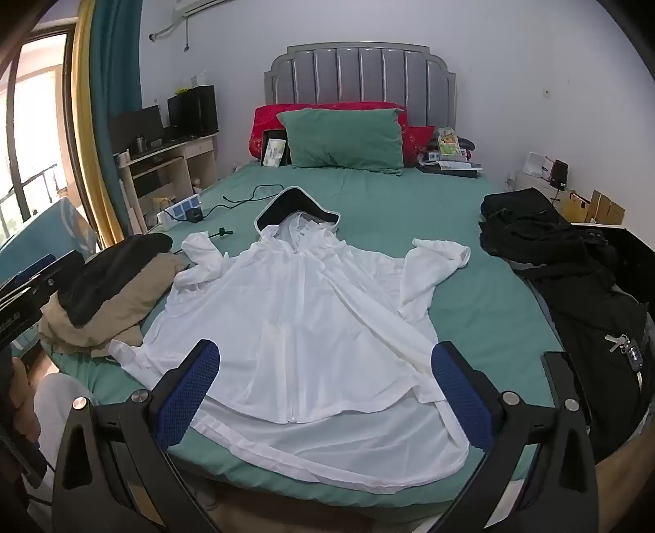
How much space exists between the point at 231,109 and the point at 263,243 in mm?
1814

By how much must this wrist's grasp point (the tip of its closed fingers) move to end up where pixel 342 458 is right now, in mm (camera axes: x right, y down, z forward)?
(19, 169, 95)

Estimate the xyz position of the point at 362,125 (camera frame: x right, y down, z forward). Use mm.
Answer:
(193, -744, 1116)

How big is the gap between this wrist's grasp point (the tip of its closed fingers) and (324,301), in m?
0.320

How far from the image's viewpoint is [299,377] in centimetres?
31.5

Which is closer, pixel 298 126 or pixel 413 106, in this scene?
pixel 298 126

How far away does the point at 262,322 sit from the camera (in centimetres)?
40.9

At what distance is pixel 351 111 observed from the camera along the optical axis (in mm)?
1132

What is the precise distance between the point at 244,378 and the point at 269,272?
25.2cm

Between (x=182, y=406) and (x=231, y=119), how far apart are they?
2284 millimetres

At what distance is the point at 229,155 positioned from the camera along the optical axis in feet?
6.433

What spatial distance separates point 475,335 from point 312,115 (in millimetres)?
1307

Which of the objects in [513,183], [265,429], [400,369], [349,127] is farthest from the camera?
[513,183]

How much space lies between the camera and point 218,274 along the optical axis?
51.5 cm

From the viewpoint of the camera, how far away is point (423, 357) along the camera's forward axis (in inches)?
12.64

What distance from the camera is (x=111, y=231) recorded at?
4.101 ft

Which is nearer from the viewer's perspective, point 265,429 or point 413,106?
point 265,429

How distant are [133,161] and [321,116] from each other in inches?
48.27

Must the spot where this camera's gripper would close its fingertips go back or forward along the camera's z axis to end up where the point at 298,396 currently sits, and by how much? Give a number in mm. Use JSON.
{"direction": "forward", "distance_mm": 165}

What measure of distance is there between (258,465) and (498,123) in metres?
2.410

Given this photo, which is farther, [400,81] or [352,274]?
[400,81]

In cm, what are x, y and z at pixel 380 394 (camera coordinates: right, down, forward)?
(7.3, 15.6, 29.2)

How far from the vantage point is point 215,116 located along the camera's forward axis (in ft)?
5.396

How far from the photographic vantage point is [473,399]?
0.221ft

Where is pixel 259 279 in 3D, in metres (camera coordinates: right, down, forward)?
(-0.132, 0.015, 0.506)

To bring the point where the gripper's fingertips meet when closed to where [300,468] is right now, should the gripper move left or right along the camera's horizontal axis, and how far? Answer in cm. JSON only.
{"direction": "left", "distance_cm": 2.6}

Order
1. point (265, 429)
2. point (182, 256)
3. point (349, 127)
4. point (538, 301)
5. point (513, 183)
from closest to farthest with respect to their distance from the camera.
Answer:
point (265, 429) → point (538, 301) → point (182, 256) → point (349, 127) → point (513, 183)
